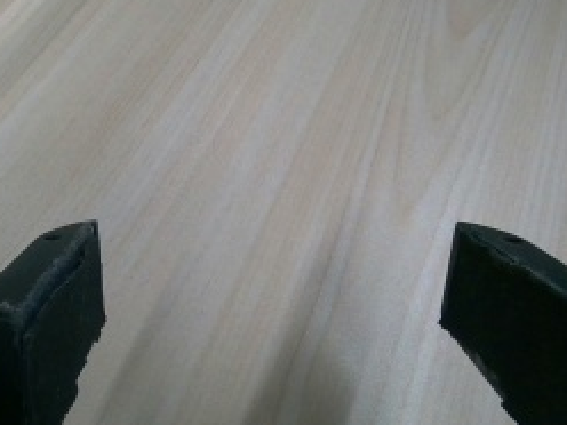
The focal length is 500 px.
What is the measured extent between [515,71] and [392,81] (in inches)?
1.97

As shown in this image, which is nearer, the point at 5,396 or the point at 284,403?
the point at 5,396

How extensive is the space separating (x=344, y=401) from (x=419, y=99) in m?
0.105

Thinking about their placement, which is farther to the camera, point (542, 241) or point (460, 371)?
point (542, 241)

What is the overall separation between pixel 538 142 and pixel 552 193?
0.064 ft

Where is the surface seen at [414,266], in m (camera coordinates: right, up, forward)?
(0.038, -0.016, 0.148)

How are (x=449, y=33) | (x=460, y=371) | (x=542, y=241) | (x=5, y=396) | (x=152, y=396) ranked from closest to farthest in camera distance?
(x=5, y=396) → (x=152, y=396) → (x=460, y=371) → (x=542, y=241) → (x=449, y=33)

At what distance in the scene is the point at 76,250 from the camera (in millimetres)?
79

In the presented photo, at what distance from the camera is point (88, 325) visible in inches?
3.24

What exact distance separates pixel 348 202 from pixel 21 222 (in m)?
0.094

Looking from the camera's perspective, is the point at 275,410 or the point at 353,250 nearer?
the point at 275,410

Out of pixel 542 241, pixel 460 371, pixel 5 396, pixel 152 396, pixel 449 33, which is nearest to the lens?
pixel 5 396

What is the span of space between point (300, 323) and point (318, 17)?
0.114 m

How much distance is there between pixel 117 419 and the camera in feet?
0.371

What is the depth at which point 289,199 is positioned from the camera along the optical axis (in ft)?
0.488

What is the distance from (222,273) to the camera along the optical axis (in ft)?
0.441

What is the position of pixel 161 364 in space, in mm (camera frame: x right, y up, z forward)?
(-31, -38, 121)

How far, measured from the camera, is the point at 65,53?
154 millimetres

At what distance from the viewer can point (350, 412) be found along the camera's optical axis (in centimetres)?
12.6

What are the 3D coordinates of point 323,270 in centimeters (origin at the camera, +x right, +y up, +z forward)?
(1.1, -1.6, 14.1)

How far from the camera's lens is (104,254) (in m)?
0.129

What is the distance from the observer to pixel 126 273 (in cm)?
12.8

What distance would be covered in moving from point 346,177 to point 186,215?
0.168 ft
